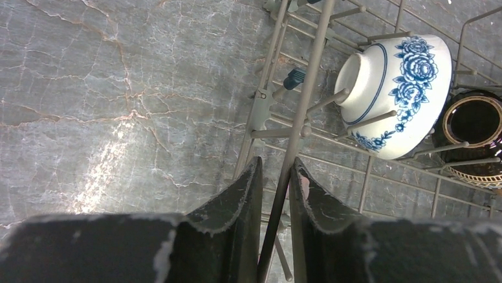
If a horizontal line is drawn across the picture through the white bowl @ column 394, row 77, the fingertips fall below it.
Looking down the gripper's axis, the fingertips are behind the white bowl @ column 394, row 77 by 8.3cm.
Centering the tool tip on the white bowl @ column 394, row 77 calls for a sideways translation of 9.0cm right.
